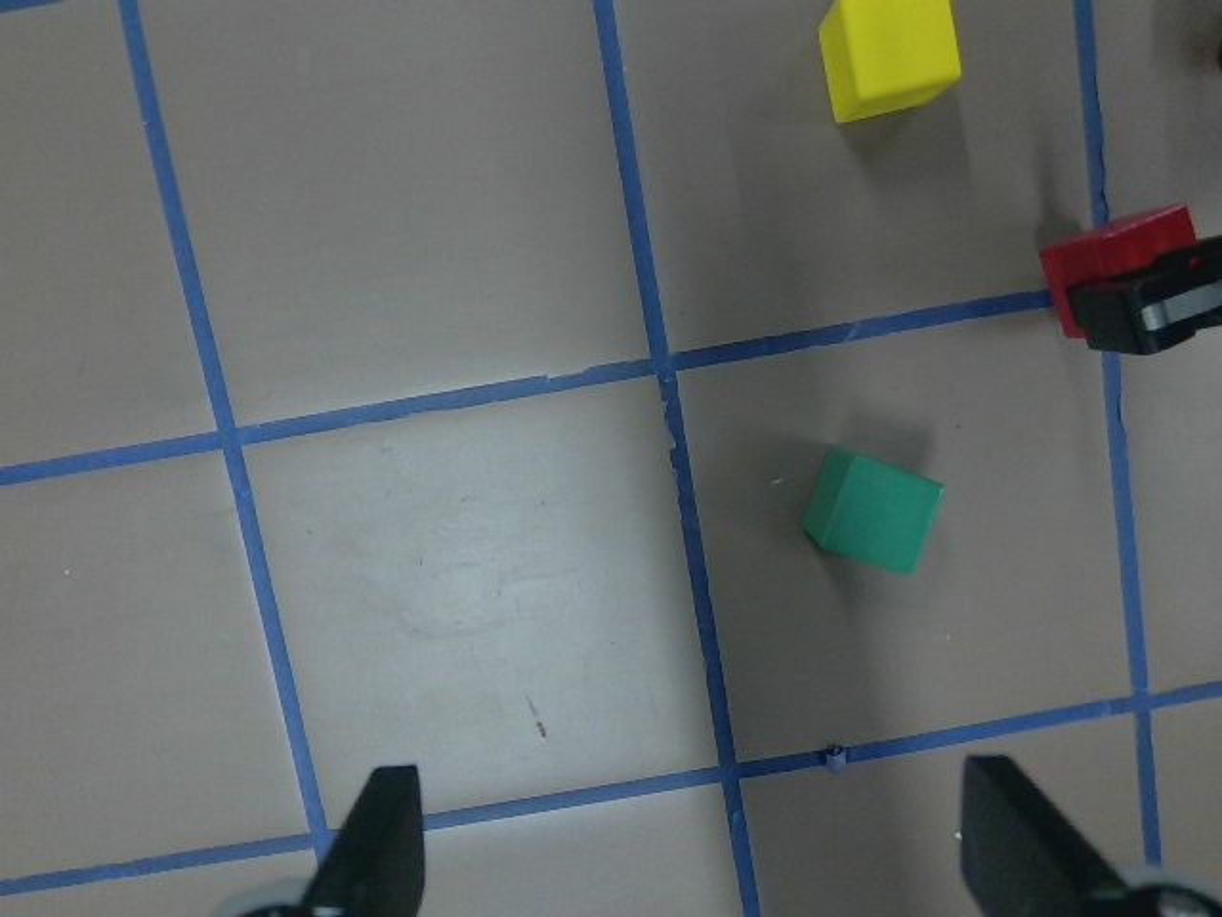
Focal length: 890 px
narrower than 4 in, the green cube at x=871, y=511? Yes.
